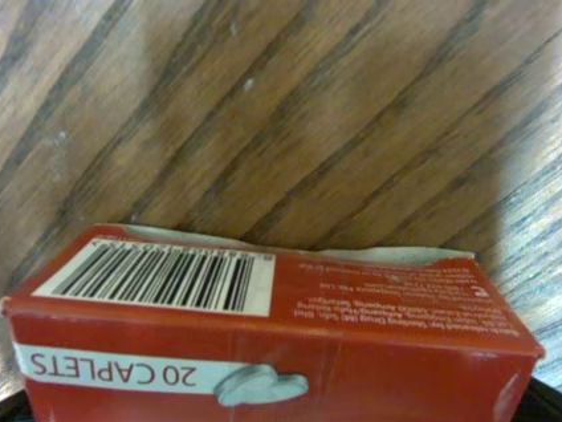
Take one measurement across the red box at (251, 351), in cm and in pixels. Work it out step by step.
Real size ≈ 7.2 cm
Endpoints: (16, 351), (541, 351)
Size in the image = 541 − 16 = 525 px
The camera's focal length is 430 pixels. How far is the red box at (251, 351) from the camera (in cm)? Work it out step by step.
Depth = focal length × real size / size in the image = 430 × 7.2 / 525 = 5.9 cm
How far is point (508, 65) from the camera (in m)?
0.067
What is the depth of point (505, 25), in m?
0.064
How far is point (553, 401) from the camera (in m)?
0.075
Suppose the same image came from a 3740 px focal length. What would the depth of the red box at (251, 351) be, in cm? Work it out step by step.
Depth = focal length × real size / size in the image = 3740 × 7.2 / 525 = 51.3 cm
